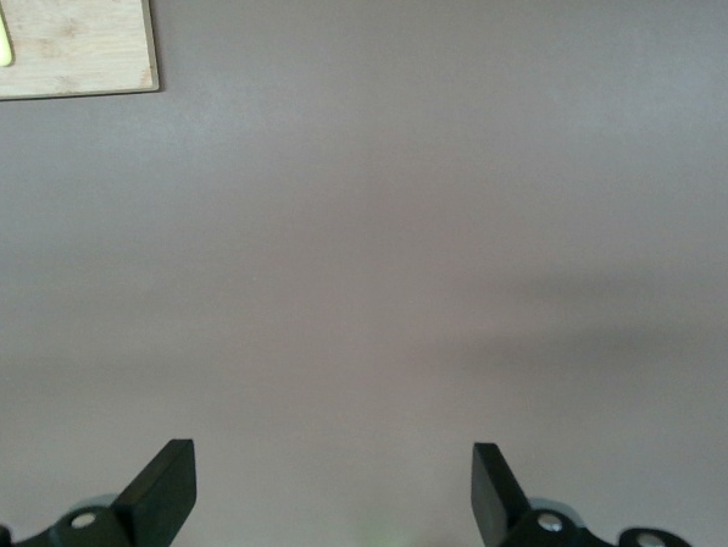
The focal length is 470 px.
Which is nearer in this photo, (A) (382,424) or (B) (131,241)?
(B) (131,241)

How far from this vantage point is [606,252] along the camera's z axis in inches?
21.79

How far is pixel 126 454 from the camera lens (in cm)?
63.8

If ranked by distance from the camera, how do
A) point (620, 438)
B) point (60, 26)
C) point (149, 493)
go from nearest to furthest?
point (149, 493), point (60, 26), point (620, 438)

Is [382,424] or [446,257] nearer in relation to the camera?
[446,257]

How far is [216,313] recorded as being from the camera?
1.933 feet

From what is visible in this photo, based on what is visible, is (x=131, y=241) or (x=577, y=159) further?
(x=131, y=241)

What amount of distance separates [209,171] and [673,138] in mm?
531

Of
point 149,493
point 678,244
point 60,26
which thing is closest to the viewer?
point 149,493

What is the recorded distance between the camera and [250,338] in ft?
1.951

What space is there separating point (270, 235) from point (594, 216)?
0.382 m

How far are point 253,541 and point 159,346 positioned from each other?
31.1 cm

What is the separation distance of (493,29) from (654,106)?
0.199 meters

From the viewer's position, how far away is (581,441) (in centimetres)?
60.8

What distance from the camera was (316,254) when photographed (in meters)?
0.568

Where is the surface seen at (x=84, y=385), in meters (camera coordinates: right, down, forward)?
(-0.366, 0.147, 0.617)

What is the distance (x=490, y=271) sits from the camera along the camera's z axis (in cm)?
56.4

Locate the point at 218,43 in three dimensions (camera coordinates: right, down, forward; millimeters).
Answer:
(-160, -253, 521)

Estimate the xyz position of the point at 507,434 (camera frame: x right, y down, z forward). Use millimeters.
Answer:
(188, 210, 609)

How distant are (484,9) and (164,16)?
1.141 feet

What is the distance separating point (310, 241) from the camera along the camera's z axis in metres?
0.565

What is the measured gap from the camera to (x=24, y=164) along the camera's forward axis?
558 millimetres

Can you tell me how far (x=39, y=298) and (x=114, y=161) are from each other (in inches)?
7.99
